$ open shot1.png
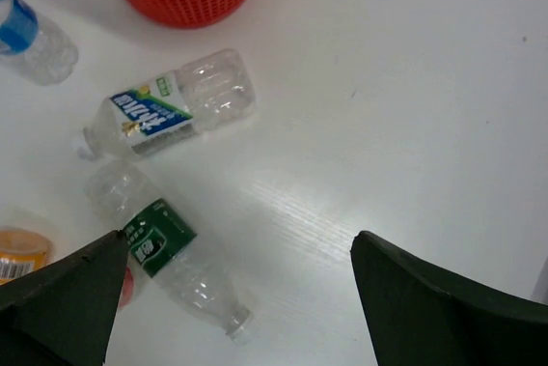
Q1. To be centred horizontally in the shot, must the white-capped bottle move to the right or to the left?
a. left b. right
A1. b.

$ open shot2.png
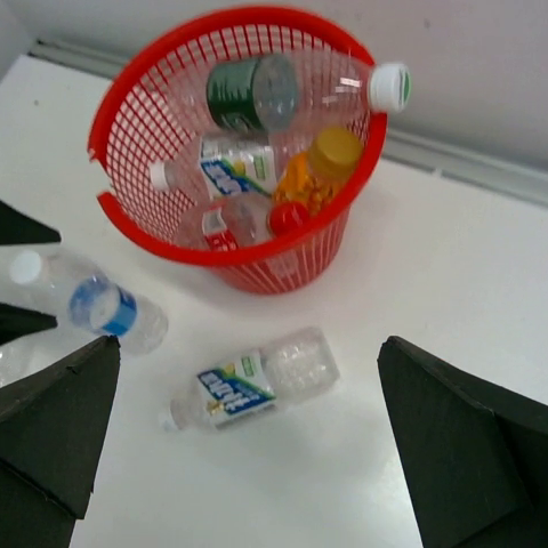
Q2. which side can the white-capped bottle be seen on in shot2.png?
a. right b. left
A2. b.

